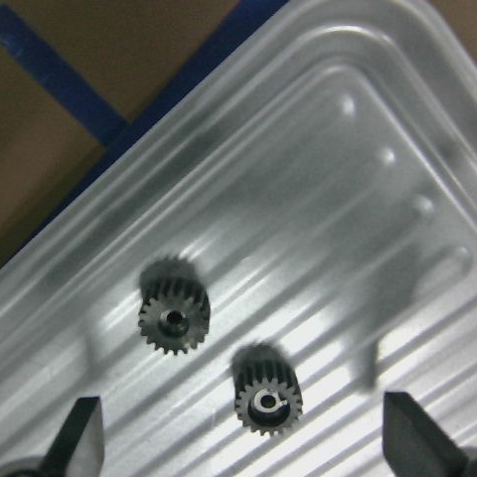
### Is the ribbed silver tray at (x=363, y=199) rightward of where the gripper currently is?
yes

